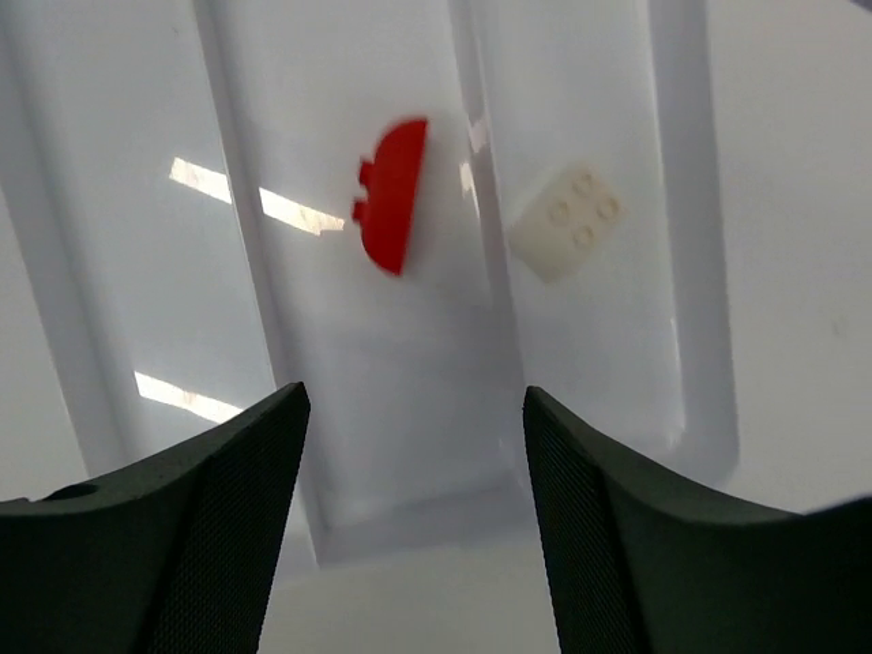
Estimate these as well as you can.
[request] With the camera turned upside down around its lens axis, which side of the white brick at 568,222 would the red brick at 391,195 be on, left or right? Return JSON.
[reply] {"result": "right"}
[request] If a robot mixed up left and right and fetched what it thought was the right one of the red brick at 391,195 and the white brick at 568,222 in this image, which would it bring, the red brick at 391,195 or the white brick at 568,222? Return JSON.
[reply] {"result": "the red brick"}
